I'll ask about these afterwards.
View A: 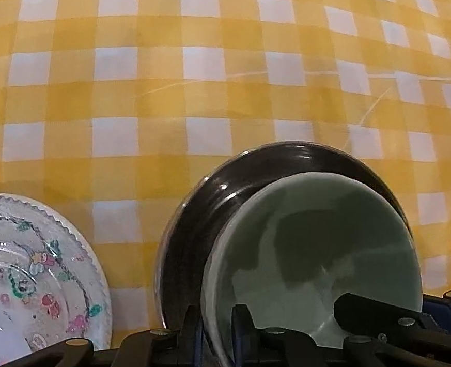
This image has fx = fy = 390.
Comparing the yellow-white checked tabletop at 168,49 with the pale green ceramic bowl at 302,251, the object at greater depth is the yellow-white checked tabletop.
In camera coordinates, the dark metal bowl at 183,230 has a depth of 15.0 centimetres.
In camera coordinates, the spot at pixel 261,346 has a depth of 10.4 centimetres.
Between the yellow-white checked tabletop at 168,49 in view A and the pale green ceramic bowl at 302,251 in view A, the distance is 17.7 centimetres.
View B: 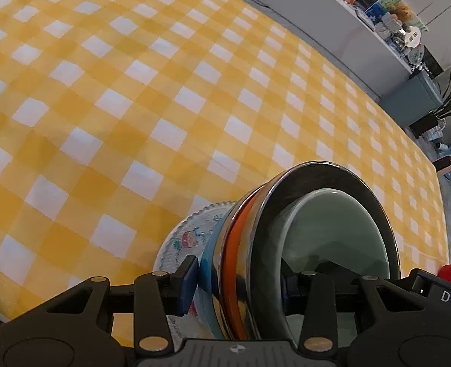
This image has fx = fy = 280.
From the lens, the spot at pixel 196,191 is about 24.3 centimetres away.
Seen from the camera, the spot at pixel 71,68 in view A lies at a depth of 24.7 centimetres.
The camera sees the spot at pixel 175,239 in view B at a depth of 20.5 centimetres.
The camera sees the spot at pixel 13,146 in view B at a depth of 17.8 centimetres.
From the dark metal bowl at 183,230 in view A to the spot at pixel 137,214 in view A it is 9.8 centimetres.
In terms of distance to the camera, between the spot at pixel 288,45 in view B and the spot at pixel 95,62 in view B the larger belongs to the spot at pixel 288,45 in view B.
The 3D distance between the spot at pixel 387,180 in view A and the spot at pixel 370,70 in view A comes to 9.8 centimetres.
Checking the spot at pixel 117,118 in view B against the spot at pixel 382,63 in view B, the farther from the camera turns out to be the spot at pixel 382,63 in view B.
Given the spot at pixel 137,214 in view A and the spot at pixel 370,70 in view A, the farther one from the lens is the spot at pixel 370,70 in view A.
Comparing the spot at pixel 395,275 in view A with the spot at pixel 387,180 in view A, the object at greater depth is the spot at pixel 387,180 in view A.
